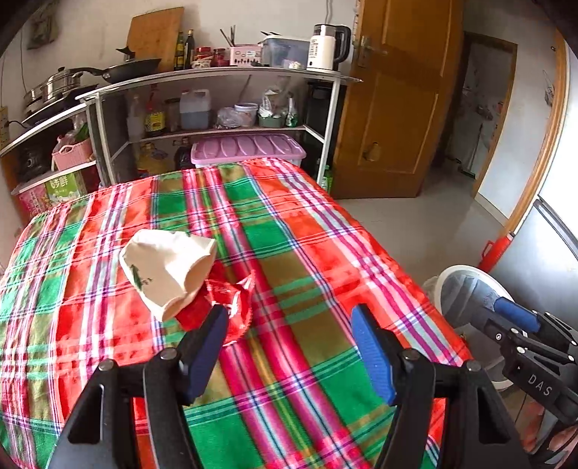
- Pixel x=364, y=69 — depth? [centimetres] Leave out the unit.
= 87.9
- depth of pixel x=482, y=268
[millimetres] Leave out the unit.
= 918
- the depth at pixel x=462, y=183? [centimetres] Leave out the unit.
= 221.3
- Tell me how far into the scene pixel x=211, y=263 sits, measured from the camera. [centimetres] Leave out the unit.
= 20.4
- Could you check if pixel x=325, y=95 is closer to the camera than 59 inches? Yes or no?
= yes
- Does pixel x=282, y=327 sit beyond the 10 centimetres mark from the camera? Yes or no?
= yes
